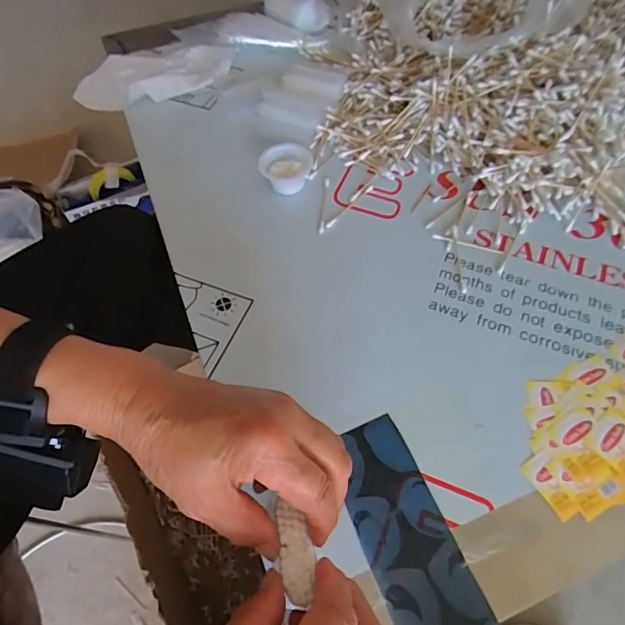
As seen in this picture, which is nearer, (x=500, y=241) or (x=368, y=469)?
(x=368, y=469)

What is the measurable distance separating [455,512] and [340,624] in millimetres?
152

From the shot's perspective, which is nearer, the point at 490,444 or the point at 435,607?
the point at 435,607

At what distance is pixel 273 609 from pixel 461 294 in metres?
0.290

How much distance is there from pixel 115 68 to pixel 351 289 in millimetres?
417

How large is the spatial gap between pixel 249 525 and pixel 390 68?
0.502 meters

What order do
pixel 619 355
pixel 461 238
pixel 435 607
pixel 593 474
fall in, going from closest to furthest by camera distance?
pixel 435 607 → pixel 593 474 → pixel 619 355 → pixel 461 238

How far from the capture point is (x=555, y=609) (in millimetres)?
654

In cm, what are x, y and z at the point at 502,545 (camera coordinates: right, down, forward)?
(12.8, 15.7, 30.4)

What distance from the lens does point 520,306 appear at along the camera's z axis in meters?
0.396

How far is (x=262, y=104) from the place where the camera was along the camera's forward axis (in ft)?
1.668

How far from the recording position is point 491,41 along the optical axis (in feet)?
1.514

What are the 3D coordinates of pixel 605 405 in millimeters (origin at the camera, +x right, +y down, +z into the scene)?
(228, 72, 349)

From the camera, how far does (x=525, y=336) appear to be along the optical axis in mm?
383

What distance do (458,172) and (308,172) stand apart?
0.523 feet

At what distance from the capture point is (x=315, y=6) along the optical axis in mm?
597

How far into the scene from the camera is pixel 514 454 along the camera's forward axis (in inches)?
13.17

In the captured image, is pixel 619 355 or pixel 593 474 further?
pixel 619 355

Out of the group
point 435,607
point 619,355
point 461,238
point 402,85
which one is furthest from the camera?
point 402,85

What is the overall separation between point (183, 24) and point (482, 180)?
493 millimetres

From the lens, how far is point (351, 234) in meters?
0.437

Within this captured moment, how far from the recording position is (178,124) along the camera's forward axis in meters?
0.550

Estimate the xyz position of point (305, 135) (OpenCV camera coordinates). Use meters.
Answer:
(-0.008, -0.202, 0.511)
